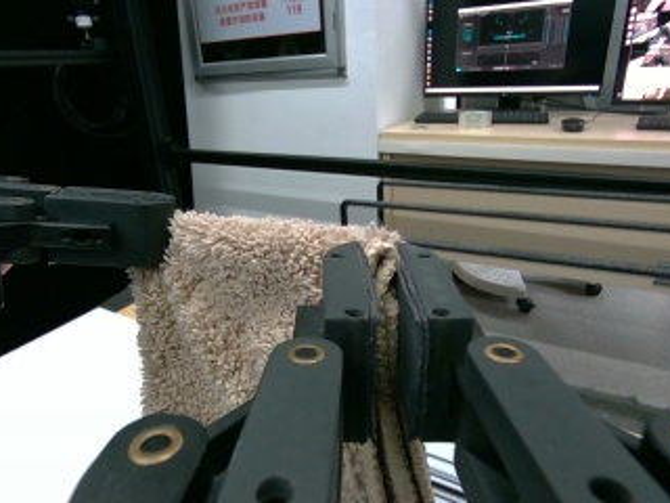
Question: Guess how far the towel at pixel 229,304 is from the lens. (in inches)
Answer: That's 6.2 in.

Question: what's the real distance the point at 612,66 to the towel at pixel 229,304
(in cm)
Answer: Straight line: 167.8 cm.

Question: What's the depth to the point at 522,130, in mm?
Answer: I'd say 1352 mm.

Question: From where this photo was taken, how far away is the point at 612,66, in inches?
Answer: Close to 56.2 in.

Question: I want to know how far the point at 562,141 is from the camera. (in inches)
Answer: The camera is 48.3 in from the point at 562,141.

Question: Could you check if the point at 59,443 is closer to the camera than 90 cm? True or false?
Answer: True

